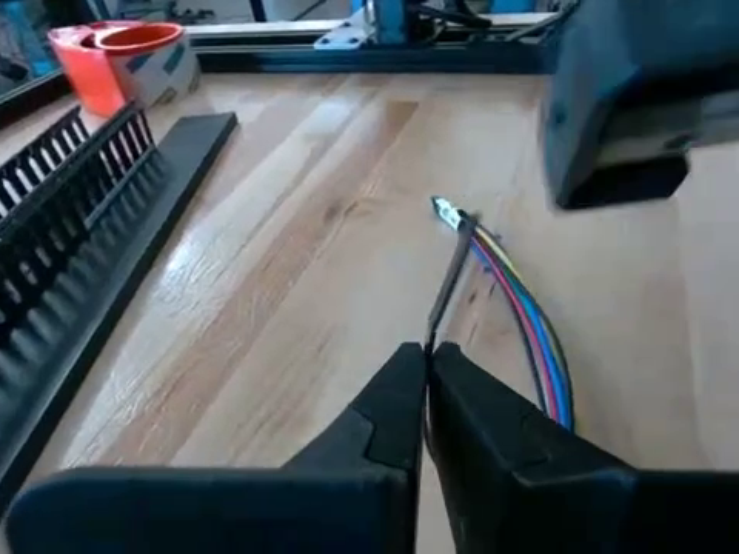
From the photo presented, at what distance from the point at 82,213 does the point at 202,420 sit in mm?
182

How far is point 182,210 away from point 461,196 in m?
0.179

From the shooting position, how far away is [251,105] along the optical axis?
0.455 m

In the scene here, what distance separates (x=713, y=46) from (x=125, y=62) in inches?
19.48

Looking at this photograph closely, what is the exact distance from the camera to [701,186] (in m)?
0.272

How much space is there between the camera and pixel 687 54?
0.221 feet

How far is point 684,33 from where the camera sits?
0.068m

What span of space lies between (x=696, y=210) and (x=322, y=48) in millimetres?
359

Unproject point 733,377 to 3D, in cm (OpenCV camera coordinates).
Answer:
(13.6, 3.8, 18.2)

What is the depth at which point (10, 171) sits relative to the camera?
31.3 centimetres

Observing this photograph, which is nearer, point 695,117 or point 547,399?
point 695,117

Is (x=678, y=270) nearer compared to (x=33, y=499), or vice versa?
(x=33, y=499)

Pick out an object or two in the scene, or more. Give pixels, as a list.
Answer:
- thin black ziptie (447, 285)

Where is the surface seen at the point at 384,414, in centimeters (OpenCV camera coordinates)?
(0.2, 2.0, 7.2)

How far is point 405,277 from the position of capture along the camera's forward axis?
249 mm

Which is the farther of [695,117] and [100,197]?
[100,197]

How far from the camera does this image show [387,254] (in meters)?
0.265

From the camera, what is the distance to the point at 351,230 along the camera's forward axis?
28.6 centimetres
